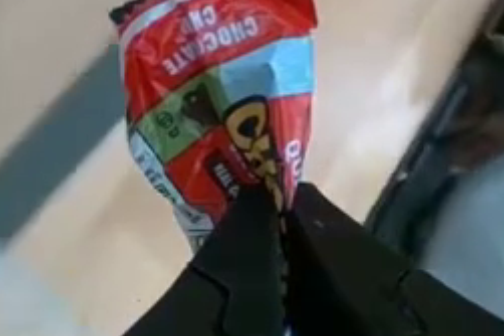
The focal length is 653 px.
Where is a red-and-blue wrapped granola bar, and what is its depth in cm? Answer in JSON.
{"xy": [221, 89], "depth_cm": 10.5}
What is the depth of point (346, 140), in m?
0.367
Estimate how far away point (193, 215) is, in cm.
11.1
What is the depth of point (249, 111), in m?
0.104
